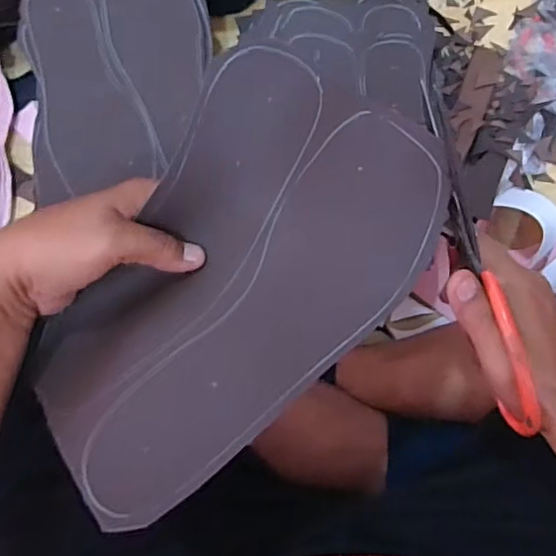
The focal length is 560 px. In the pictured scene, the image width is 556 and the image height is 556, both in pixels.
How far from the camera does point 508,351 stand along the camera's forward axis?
1.015ft

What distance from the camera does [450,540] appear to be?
46.1 centimetres

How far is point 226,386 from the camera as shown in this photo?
1.116 ft

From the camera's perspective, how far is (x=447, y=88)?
0.59m

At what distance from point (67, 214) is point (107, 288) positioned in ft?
0.26

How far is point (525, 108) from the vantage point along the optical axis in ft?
1.91

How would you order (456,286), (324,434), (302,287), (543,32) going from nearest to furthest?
(456,286) → (302,287) → (324,434) → (543,32)

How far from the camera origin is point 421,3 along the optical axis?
0.57 metres

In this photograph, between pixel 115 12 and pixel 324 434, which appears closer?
pixel 324 434

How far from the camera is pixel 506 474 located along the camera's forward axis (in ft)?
1.49

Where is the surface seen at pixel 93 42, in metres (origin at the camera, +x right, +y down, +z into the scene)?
(-0.190, -0.246, 0.592)

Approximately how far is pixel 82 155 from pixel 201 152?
0.28 meters

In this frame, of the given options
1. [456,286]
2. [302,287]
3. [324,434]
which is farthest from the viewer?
[324,434]

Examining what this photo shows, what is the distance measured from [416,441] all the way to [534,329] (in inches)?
8.21

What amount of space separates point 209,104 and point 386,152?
0.11 meters

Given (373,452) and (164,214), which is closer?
(164,214)

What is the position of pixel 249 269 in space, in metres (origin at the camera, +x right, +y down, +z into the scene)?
(-0.016, -0.008, 0.368)

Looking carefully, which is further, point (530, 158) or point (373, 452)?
point (530, 158)

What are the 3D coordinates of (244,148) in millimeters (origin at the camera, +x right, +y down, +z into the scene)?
(-21, -83, 361)

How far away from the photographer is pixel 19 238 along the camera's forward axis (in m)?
0.34

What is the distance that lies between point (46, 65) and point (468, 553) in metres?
0.58

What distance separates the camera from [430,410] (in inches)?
19.68

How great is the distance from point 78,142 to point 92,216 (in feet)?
0.92
